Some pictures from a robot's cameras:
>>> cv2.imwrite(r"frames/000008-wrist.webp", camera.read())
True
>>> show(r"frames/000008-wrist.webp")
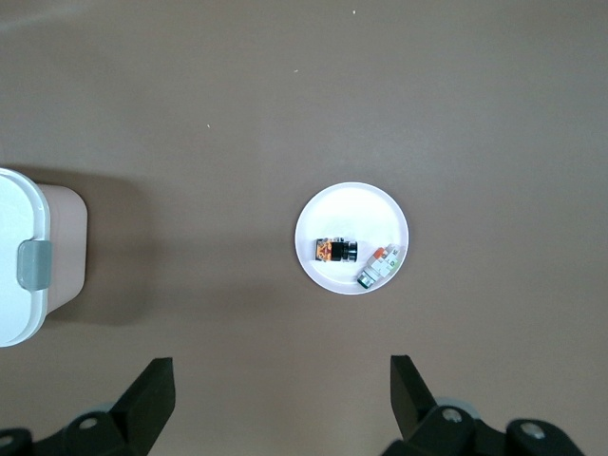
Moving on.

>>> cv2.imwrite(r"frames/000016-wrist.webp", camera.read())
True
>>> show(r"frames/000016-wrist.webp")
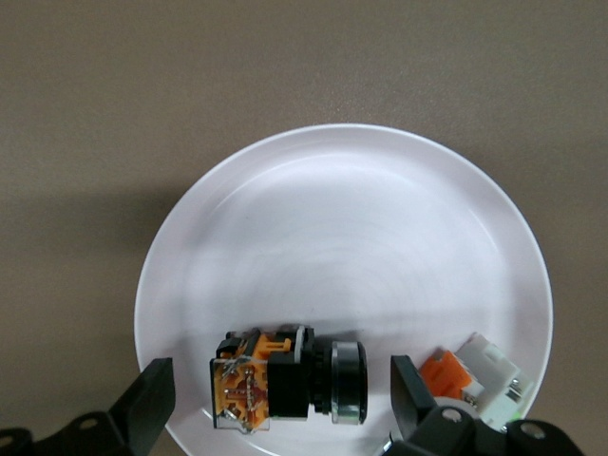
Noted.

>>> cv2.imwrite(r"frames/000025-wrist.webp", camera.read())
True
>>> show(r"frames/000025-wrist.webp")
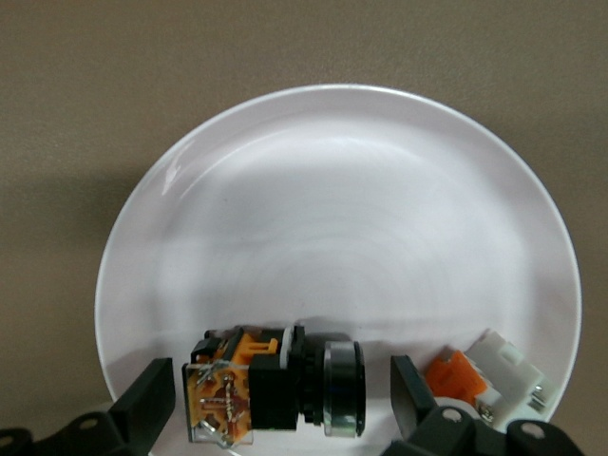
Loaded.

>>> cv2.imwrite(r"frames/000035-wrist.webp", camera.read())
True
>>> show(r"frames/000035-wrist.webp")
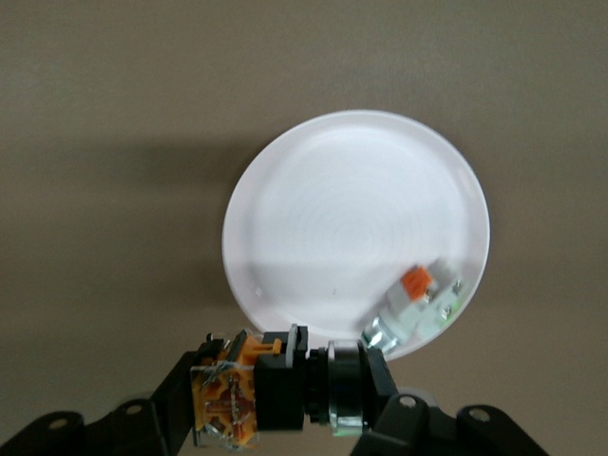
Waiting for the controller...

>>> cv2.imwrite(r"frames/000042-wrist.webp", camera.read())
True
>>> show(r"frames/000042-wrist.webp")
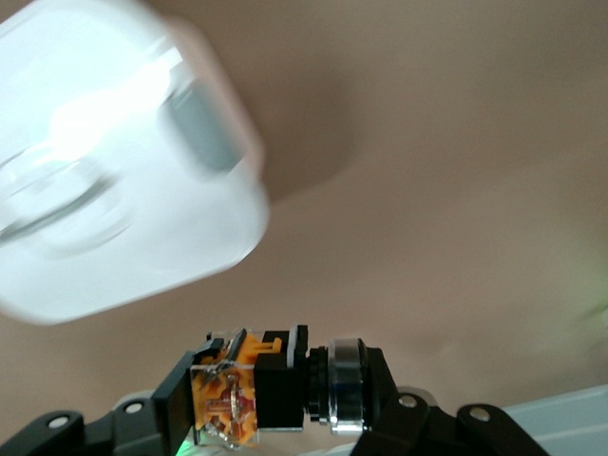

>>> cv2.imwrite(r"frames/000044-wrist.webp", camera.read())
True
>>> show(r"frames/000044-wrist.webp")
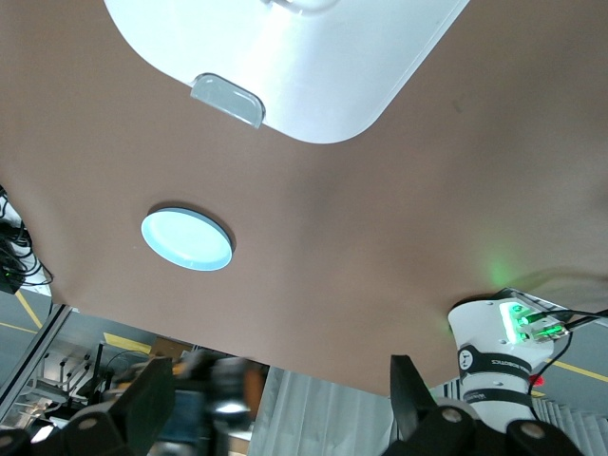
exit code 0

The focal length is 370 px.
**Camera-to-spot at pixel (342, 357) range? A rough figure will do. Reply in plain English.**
About 44 in.

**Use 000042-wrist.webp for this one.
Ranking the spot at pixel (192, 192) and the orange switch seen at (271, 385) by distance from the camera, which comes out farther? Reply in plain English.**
The more distant is the spot at pixel (192, 192).

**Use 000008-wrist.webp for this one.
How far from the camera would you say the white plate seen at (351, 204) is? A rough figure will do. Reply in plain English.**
Looks like 24 in.

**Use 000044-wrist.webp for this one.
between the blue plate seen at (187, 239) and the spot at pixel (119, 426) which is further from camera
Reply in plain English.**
The farther one is the blue plate seen at (187, 239).

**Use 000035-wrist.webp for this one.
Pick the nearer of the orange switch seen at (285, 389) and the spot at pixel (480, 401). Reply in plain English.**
The orange switch seen at (285, 389), I think.

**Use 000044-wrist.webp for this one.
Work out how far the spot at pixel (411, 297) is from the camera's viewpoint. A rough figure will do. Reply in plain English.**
Looks like 31 in.

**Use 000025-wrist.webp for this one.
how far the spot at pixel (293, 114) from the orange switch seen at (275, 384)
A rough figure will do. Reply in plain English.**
Approximately 4 in.

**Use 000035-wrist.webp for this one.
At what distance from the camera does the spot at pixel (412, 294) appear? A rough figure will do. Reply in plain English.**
Estimated at 10 in.

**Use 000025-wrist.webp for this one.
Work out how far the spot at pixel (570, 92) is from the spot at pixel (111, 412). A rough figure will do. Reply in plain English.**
roughly 8 in

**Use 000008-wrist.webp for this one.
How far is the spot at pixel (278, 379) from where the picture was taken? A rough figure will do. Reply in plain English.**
Approximately 25 in.

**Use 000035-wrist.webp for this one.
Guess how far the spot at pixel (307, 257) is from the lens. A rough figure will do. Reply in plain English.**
I'd estimate 11 in.

